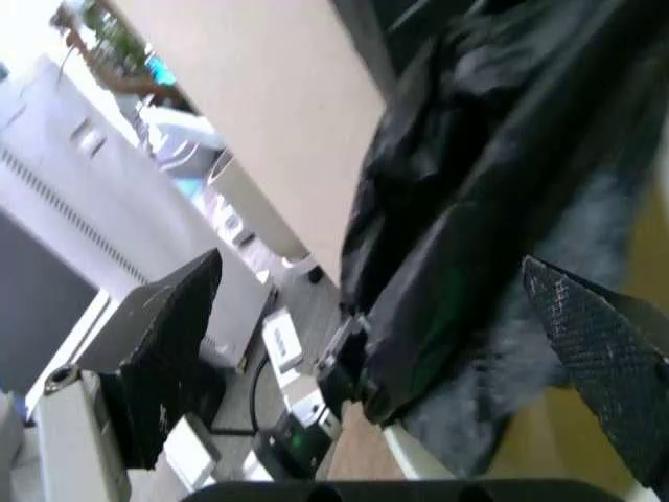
From where this photo was taken, how far away is point (362, 90) (m)? Return JSON. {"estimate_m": 0.51}
From where this photo was taken, how far away is point (116, 227) (m)? Return JSON. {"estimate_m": 1.07}
From where this photo was taken, how far away is point (31, 173) (m)? Return JSON. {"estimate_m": 0.95}
From where this photo was taken, how far away is point (235, 288) (m)? Return JSON. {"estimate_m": 1.29}
From where this photo was taken, how far away is point (109, 217) (m)? Return JSON. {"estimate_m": 1.06}
